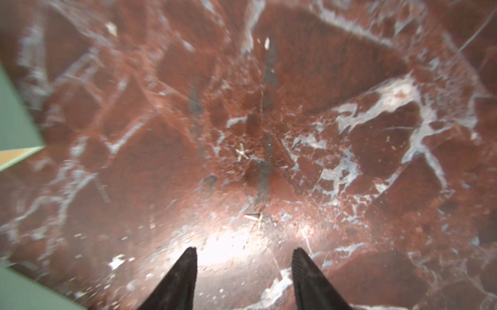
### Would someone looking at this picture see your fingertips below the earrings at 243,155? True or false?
true

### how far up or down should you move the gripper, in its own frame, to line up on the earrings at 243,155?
up by 1.3 inches

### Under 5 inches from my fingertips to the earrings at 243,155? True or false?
true

